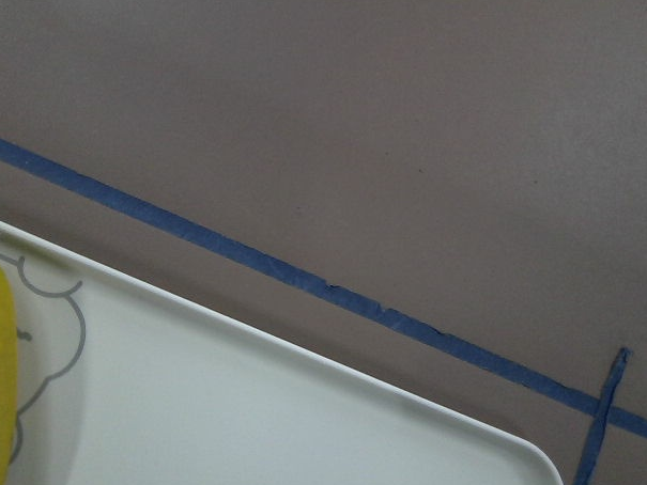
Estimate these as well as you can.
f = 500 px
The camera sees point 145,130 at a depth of 0.255 m.
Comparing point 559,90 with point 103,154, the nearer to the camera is point 103,154.
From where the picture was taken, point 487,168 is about 0.278 m away.
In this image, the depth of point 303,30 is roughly 0.275 m.
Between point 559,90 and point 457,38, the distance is 0.068 m.
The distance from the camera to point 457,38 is 0.287 m.
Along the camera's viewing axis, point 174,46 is 0.264 m out.
